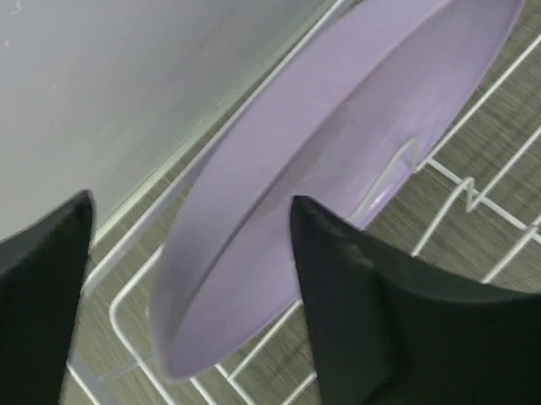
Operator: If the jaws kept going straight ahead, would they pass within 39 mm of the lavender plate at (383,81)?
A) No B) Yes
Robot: A)
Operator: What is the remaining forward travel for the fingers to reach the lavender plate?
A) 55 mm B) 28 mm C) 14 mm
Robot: A)
